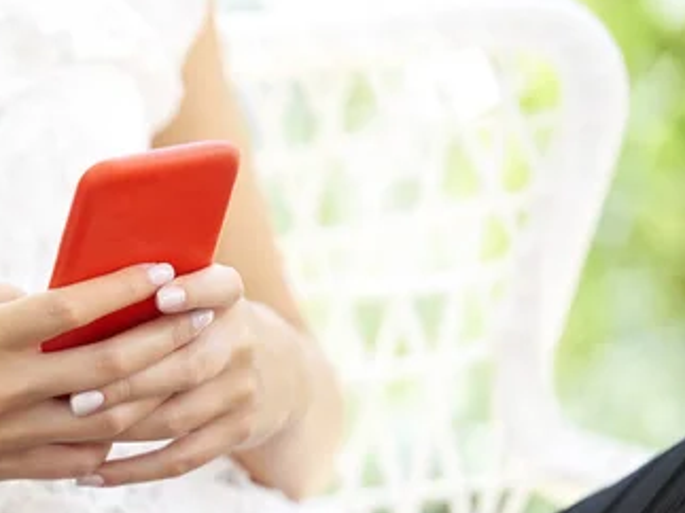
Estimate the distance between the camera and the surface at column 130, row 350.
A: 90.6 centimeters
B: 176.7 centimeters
A
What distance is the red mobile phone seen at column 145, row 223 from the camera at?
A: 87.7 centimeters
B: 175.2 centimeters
A
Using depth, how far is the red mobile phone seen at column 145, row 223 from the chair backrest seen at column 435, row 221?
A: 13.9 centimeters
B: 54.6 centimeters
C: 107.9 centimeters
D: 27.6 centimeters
B
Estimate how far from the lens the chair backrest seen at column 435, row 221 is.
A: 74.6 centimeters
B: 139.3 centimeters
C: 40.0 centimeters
B
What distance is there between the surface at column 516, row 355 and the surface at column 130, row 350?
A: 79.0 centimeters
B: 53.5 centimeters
B
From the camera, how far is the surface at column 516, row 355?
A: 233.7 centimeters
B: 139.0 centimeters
B
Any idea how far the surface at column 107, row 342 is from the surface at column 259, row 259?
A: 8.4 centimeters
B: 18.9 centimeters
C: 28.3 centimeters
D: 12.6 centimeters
C
